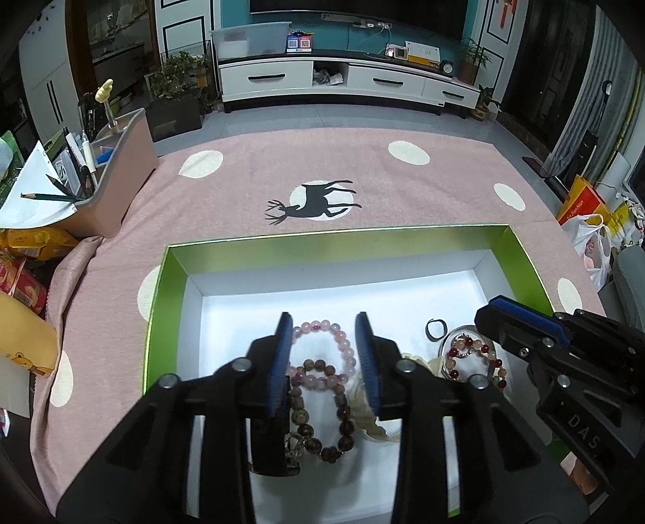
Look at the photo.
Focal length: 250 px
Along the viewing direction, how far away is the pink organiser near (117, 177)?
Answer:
Its depth is about 22.1 cm.
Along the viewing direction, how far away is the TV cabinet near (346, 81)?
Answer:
Its depth is about 137.6 cm.
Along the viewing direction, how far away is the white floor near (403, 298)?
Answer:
Its depth is about 20.7 cm.
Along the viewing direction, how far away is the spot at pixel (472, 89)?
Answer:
Its depth is about 143.4 cm.
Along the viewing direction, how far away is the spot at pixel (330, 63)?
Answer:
Its depth is about 130.6 cm.
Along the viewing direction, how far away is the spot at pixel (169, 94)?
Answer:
Its depth is about 117.4 cm.
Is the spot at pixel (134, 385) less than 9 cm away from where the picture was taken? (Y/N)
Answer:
N
